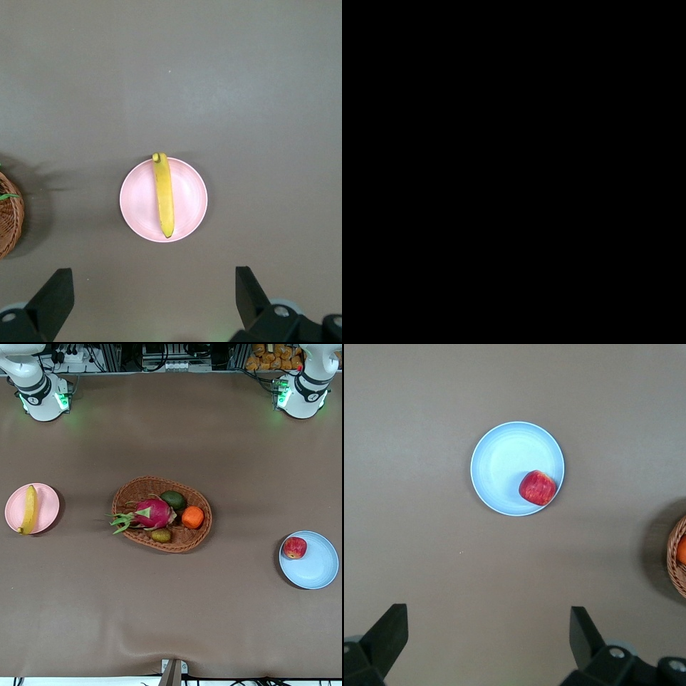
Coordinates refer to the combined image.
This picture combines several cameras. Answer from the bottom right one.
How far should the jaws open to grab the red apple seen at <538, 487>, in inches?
2.8
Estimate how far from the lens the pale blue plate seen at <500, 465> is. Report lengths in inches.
23.8
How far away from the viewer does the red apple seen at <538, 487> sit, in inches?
22.2
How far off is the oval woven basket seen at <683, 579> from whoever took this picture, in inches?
23.6
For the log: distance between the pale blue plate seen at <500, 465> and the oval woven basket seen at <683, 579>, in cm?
46.9
